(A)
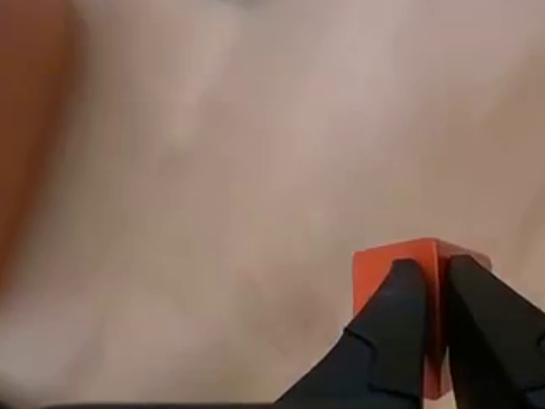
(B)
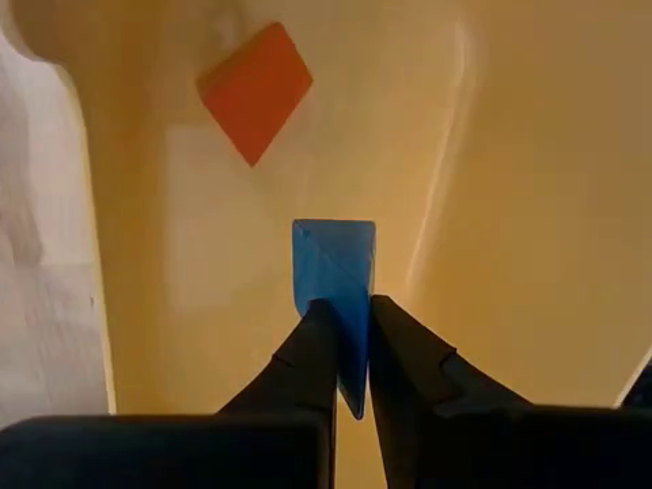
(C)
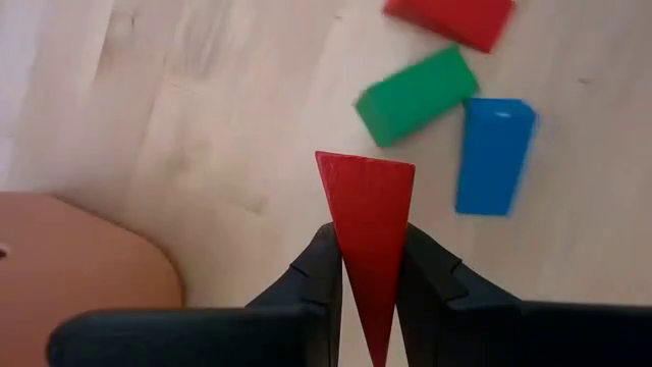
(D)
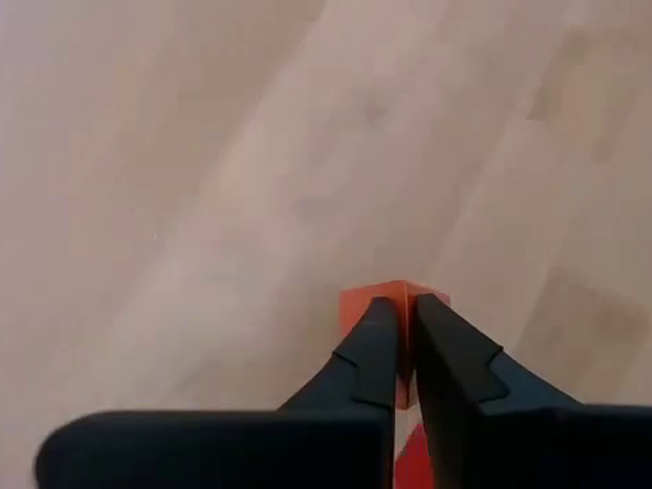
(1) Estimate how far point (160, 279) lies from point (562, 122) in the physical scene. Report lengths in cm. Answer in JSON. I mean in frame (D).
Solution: {"answer_cm": 17.6}
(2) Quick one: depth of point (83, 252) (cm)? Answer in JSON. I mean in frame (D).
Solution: {"answer_cm": 16.5}
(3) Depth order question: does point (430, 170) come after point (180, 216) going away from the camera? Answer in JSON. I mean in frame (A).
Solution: {"answer": false}
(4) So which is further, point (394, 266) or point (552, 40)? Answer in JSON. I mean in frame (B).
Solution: {"answer": "point (394, 266)"}
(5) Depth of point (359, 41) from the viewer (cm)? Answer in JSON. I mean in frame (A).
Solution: {"answer_cm": 28.7}
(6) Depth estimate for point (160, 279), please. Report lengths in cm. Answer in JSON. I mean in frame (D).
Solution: {"answer_cm": 16.5}
